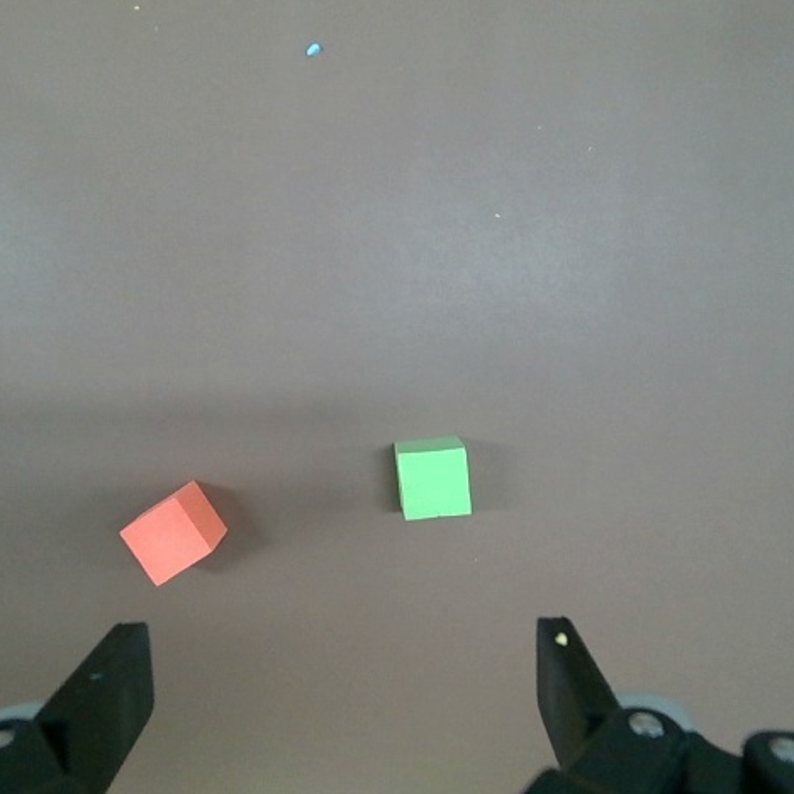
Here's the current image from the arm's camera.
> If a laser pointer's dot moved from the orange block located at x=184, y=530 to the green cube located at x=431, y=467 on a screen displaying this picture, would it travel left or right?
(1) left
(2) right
(2) right
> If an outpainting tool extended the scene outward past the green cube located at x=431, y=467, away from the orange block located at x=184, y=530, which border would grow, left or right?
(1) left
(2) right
(2) right
